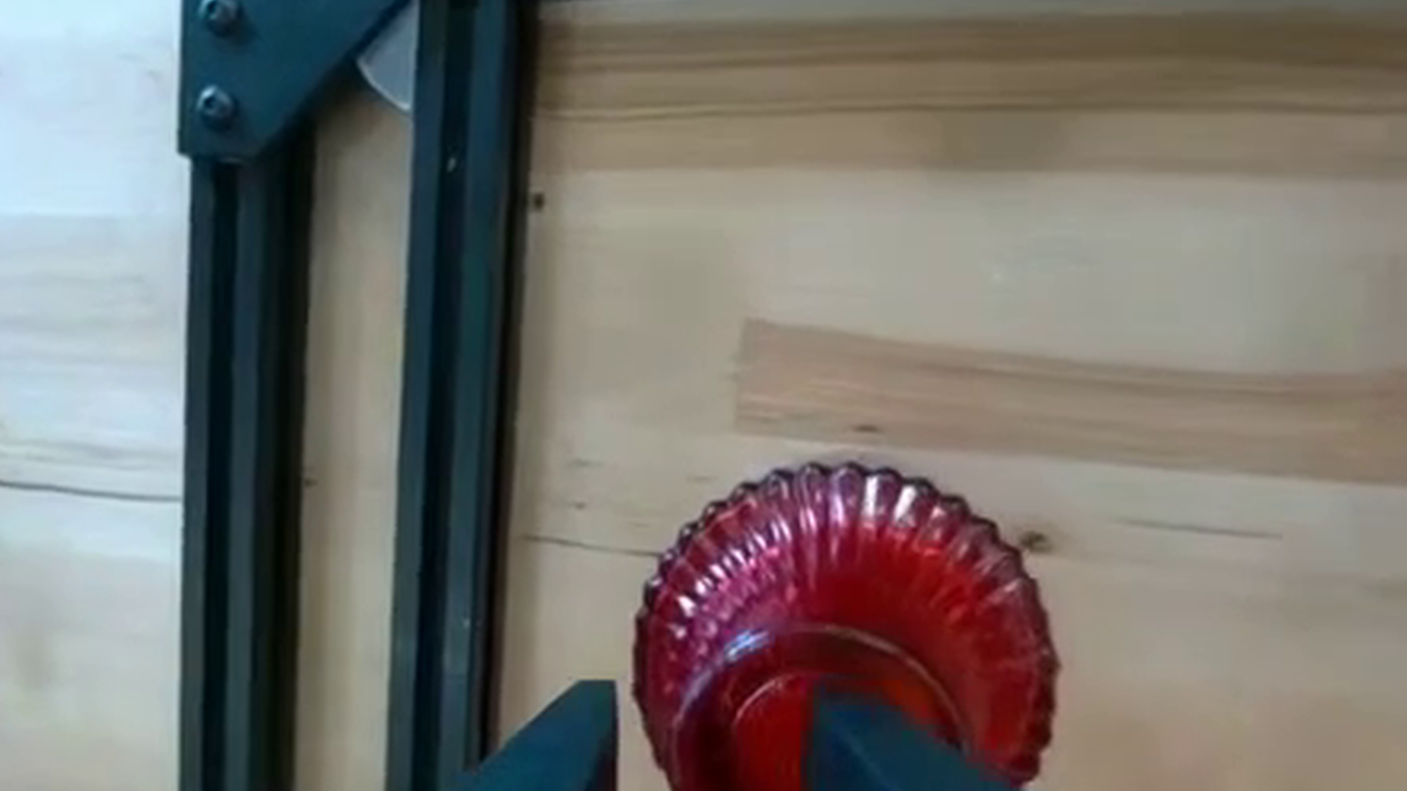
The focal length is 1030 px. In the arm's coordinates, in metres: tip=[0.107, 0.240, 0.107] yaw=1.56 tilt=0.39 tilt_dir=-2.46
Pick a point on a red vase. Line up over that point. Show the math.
Red vase: pixel (836, 586)
Where the gripper would land: (723, 728)
Error right in the image ≈ 0.011 m
Error up in the image ≈ 0.014 m
Image right, in the arm's axes = (cos(yaw), sin(yaw)) = (cos(1.56), sin(1.56)) = (0.011, 1.000)
Image up, in the arm's axes = (-sin(yaw), cos(yaw)) = (-1.000, 0.011)
Move = error right × image right + error up × image up = 0.011 × (0.011, 1.000) + 0.014 × (-1.000, 0.011) = (-0.014, 0.011) m
Target = tip + move = (0.107, 0.240) + (-0.014, 0.011) = (0.093, 0.251) m
Distance to move = √((-0.014)² + 0.011²) = 0.018 m
Lined up already (within 0.02 m)? 0.018 < 0.02, so yes
